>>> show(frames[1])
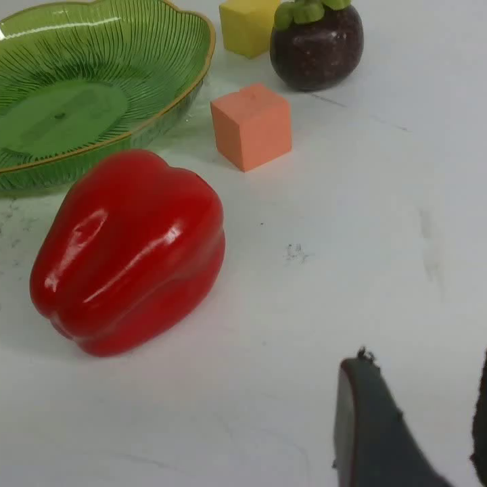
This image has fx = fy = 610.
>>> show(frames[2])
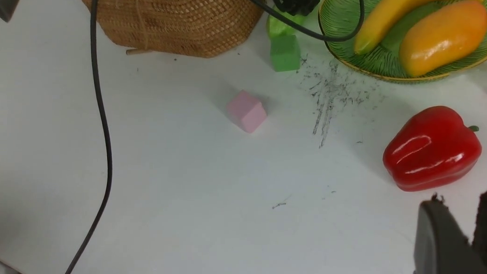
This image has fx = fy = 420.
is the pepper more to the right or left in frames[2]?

right

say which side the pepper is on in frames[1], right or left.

left

